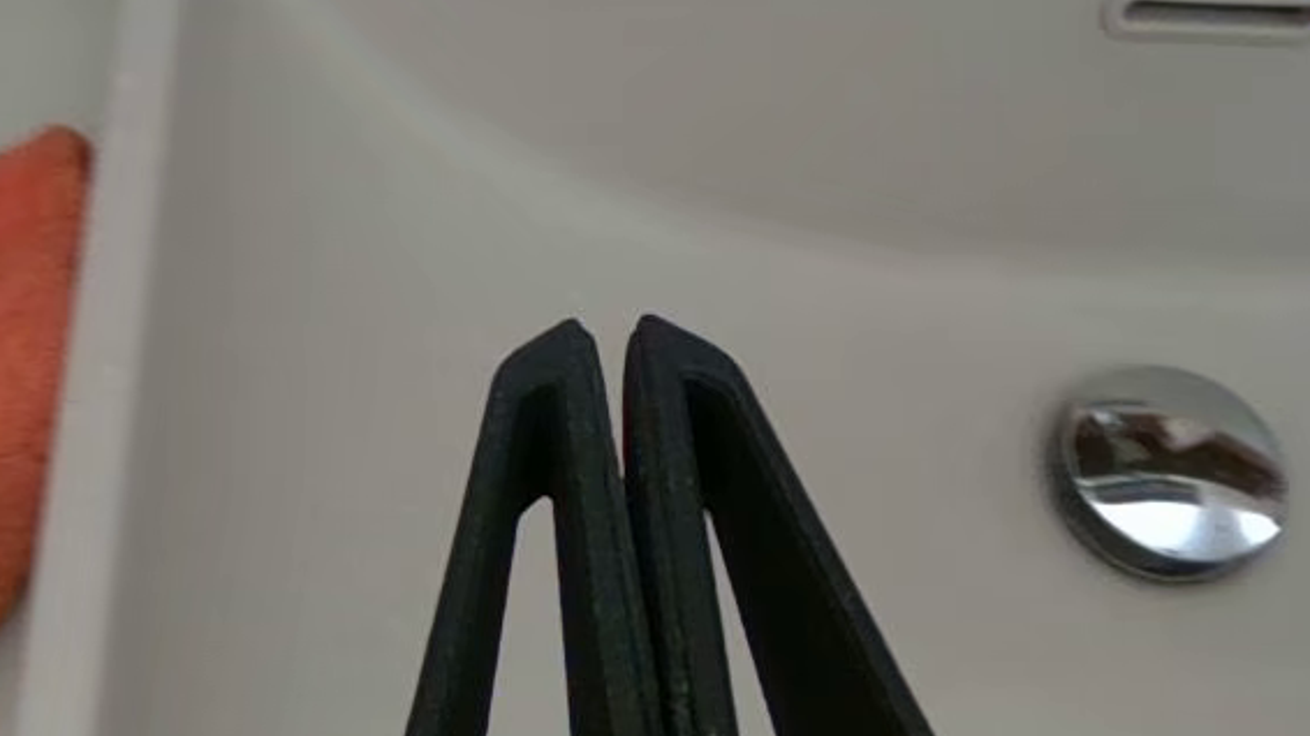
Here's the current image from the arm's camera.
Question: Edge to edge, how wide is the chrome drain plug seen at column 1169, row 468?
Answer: It measures about 7.0 centimetres.

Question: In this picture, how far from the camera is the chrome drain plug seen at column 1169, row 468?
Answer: It's 43.6 centimetres away.

